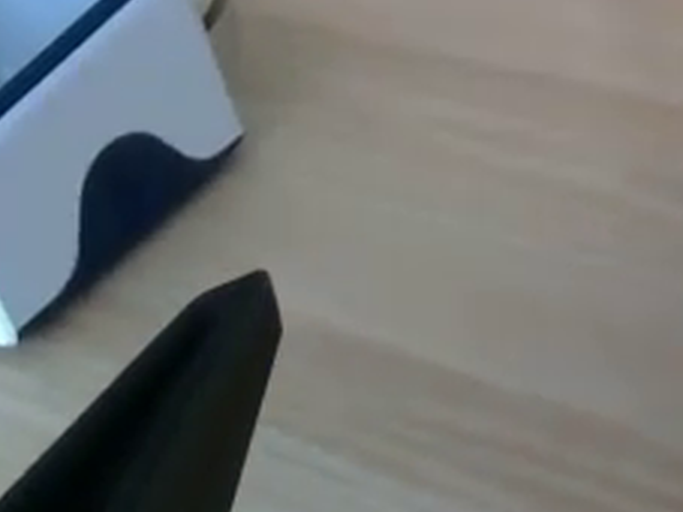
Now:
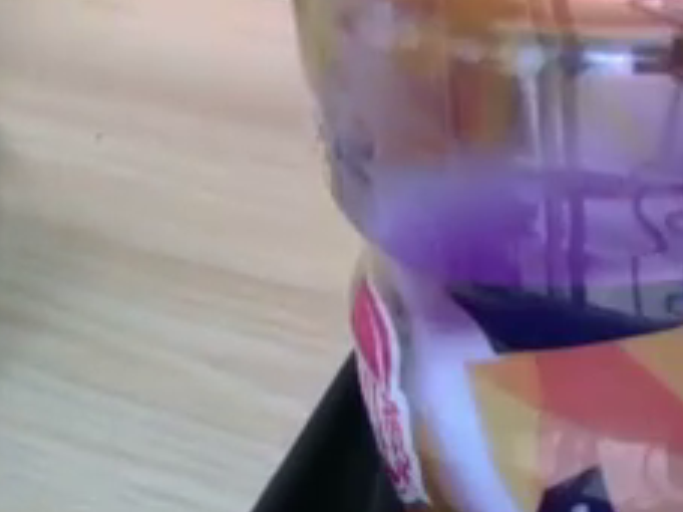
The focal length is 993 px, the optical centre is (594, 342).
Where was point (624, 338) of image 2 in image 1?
moved
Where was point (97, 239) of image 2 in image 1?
[331, 32]
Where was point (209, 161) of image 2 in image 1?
out of view
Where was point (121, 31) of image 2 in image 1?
out of view
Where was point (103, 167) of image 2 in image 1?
out of view
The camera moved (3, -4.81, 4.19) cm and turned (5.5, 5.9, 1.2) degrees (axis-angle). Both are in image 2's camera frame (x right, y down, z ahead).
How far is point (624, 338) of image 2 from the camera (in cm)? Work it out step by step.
In image 1: it moved, so can't triangulate
Depth by eye: about 6.3 cm
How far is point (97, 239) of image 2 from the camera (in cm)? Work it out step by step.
In image 1: (331, 32)
Lens distortion: small
With the camera's turn undone = (331, 32) rotated by (-5.5, -5.9, -1.2) degrees = (221, 132)
Disparity in x = 221 - 97 = 124 px
Pixels from centre = 221 - 594 = -373 px
Depth = (focal length * move right - pixels from centre * move ahead) / disparity = (993 * 3 - (-373) * 4.19) / 124 = (2979 - (-1562.87)) / 124 = 4541.87 / 124 = 36.6 cm
